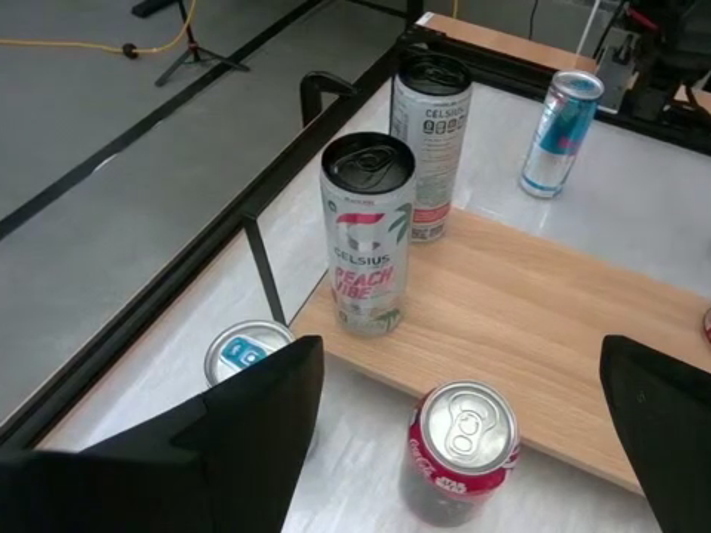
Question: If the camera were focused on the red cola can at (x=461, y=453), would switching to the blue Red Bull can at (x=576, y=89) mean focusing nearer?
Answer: no

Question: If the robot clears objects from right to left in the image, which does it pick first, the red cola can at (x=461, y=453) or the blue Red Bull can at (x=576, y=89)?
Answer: the blue Red Bull can

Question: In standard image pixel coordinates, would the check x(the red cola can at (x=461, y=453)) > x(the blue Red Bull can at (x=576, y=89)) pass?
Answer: no

